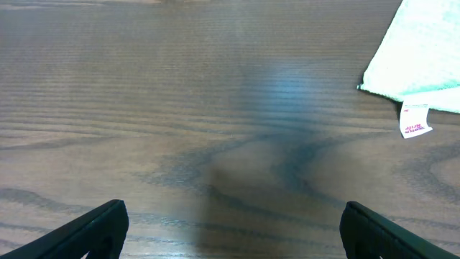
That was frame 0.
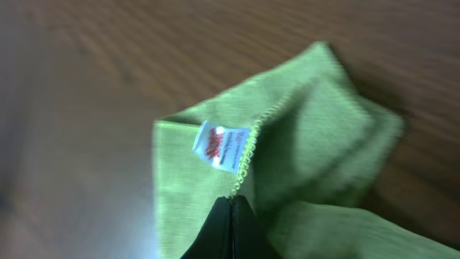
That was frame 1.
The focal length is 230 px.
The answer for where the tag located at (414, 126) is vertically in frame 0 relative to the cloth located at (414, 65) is down.
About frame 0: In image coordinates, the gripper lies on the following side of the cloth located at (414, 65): left.
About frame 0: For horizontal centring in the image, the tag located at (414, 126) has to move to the left.
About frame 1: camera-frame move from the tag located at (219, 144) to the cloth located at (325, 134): 2.8 inches right, 0.3 inches up and 1.1 inches back
